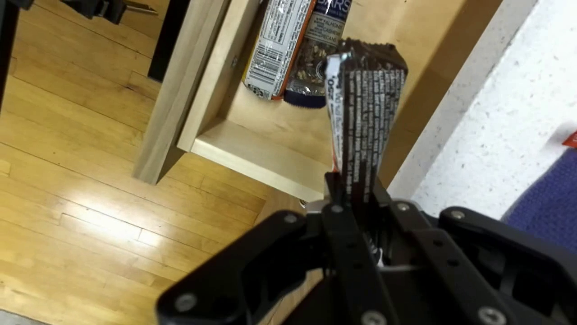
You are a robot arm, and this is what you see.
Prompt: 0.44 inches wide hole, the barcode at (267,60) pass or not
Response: Nope.

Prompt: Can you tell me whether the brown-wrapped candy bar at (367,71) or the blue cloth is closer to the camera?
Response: The brown-wrapped candy bar.

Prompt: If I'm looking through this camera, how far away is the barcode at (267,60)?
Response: 12.2 inches.

